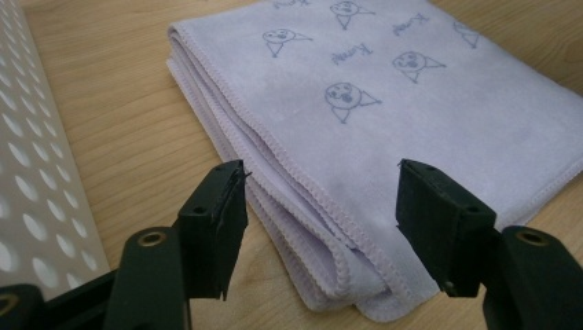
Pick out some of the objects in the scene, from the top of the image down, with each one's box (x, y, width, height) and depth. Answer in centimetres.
1. white perforated plastic basket: [0, 0, 109, 298]; 9.1 cm
2. folded lavender towel: [168, 0, 415, 322]; 15.4 cm

